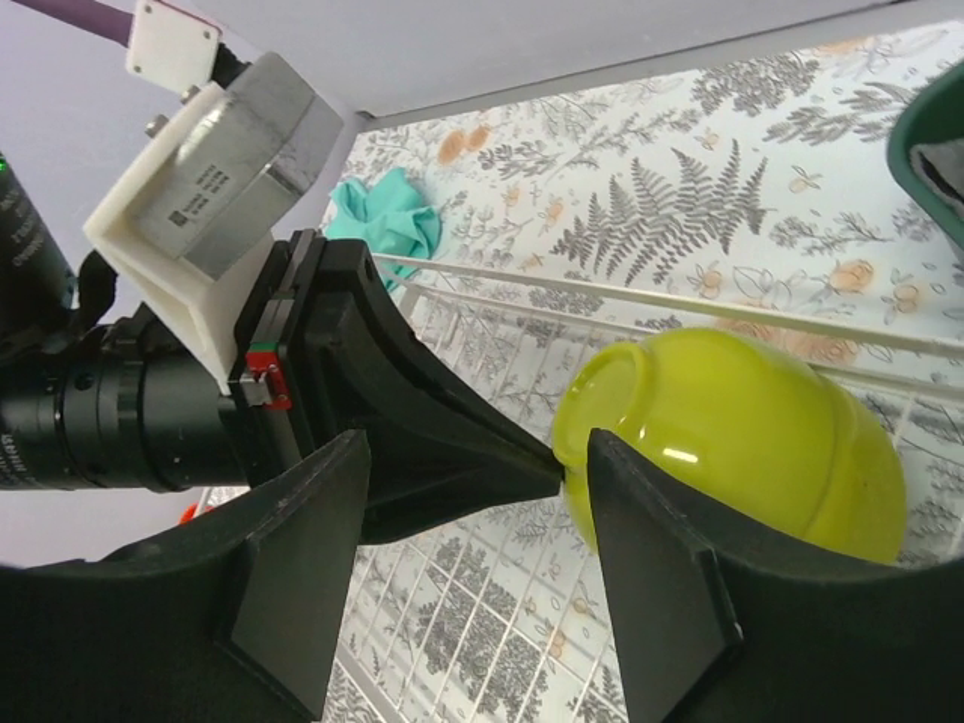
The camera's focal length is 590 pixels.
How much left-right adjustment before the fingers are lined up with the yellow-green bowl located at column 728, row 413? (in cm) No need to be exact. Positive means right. 8
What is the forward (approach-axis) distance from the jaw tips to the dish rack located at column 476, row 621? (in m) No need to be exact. 0.04
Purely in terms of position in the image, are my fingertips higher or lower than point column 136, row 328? lower
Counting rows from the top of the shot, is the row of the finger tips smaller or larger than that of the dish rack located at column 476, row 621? smaller
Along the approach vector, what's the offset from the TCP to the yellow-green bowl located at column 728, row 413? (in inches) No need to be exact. 1
